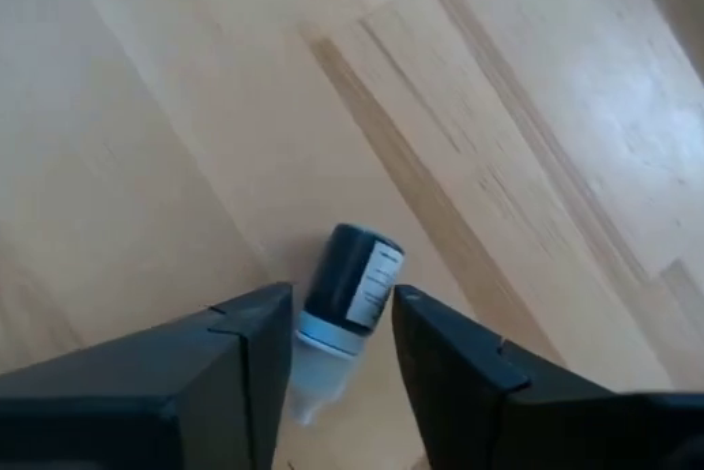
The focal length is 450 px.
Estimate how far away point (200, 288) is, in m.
0.100
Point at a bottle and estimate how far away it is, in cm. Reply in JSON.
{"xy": [362, 258], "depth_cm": 9.4}
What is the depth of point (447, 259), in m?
0.116
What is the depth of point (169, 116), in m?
0.102
